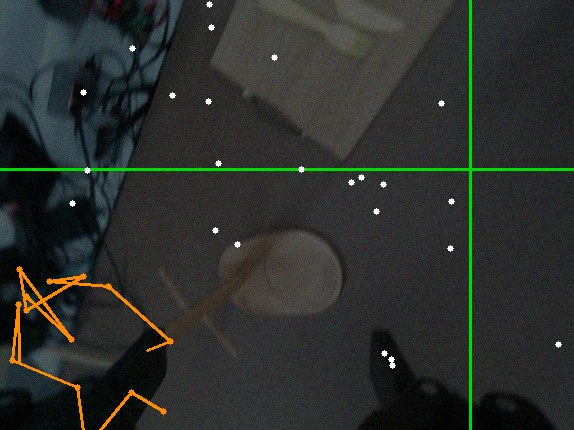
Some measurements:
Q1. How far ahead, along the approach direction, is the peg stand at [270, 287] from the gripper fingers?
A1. 394mm

